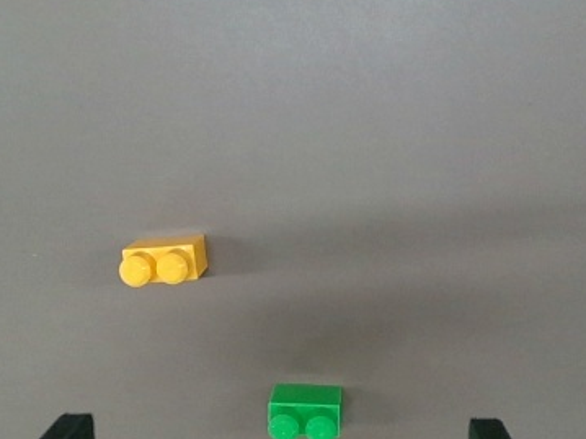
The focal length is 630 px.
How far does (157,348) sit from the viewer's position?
23.69 inches

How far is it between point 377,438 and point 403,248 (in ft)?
0.61

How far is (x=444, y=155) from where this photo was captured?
0.54m

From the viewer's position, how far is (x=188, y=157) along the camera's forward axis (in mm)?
562

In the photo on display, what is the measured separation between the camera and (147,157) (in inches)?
22.26

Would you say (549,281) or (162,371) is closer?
(549,281)

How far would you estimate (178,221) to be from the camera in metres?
0.57

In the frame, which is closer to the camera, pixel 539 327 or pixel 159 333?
pixel 539 327

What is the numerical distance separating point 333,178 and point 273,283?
0.11 m

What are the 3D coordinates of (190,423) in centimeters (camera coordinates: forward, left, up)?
(61.5, 9.7, -19.3)

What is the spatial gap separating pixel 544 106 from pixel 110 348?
449 millimetres

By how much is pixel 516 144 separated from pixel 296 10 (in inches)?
8.65

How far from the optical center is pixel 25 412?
62.9 cm

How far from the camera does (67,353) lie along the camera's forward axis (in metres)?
0.61

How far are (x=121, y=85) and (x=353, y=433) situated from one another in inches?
15.02

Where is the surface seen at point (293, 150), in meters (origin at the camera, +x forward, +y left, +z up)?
(0.551, -0.001, 0.060)

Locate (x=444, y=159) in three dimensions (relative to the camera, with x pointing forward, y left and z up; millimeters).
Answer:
(540, -131, 52)

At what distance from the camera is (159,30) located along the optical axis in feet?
1.78

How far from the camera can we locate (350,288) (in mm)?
571

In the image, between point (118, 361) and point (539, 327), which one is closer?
point (539, 327)

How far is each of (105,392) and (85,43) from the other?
32.4cm
